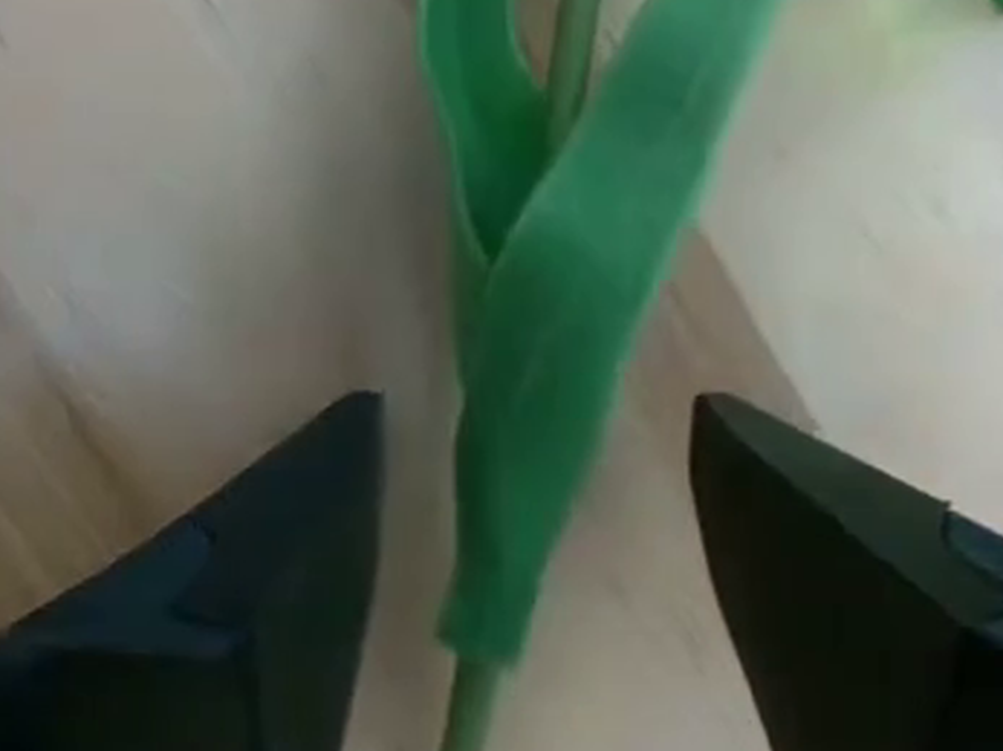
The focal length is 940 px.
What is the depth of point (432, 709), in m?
0.11
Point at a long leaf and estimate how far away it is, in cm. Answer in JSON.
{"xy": [585, 258], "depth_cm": 9.5}
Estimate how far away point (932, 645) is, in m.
0.06
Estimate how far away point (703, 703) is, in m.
0.12
